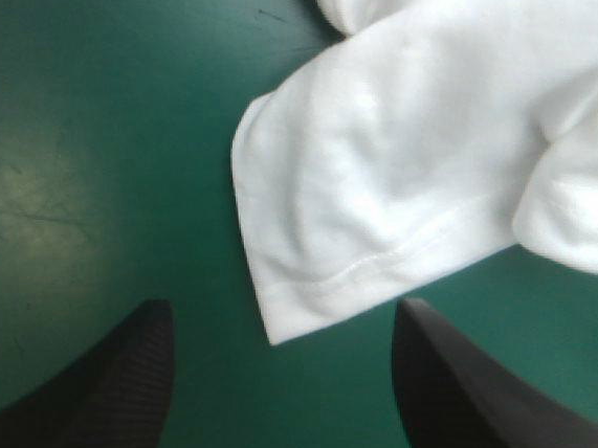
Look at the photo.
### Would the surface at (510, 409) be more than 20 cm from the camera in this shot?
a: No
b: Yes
a

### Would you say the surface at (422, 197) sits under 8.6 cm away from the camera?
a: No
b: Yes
a

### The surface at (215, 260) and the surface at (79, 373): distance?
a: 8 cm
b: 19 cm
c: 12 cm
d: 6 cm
a

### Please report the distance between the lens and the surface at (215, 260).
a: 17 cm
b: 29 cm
a

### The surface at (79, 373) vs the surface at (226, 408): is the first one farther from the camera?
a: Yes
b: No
b

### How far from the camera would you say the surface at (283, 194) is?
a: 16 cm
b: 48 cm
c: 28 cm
a

